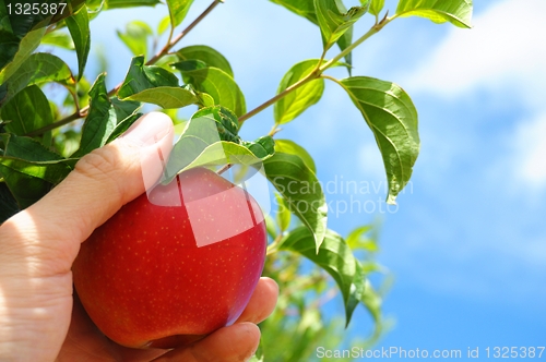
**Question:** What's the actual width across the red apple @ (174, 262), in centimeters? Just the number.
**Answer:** 7.8

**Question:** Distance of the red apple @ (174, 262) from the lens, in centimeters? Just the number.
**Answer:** 33.5

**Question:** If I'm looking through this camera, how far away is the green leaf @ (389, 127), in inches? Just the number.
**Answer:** 15.0

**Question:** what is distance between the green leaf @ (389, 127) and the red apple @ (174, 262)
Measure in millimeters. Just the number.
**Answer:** 114

